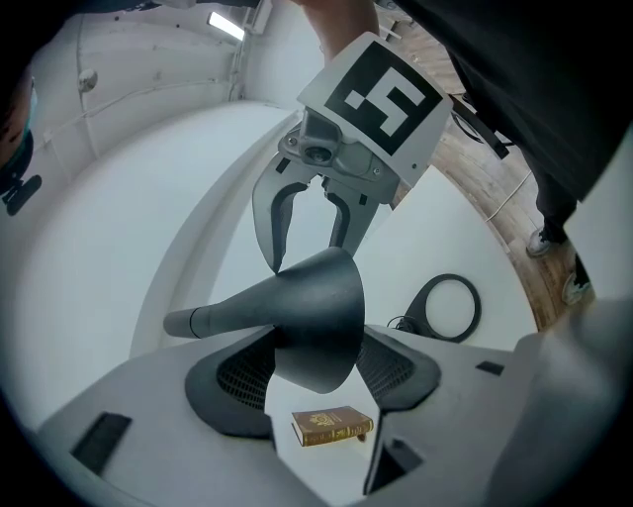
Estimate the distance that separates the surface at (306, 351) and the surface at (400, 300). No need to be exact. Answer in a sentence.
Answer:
In the real scene, the surface at (306, 351) and the surface at (400, 300) are separated by 33 cm, point to point.
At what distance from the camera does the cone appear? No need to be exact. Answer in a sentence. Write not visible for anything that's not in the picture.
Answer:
The estimated depth of the cone from the camera is 9 cm.
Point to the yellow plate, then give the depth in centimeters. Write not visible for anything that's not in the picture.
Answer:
not visible
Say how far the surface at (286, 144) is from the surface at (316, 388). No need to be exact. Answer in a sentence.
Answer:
Going straight from the surface at (286, 144) to the surface at (316, 388) covers 19 cm.
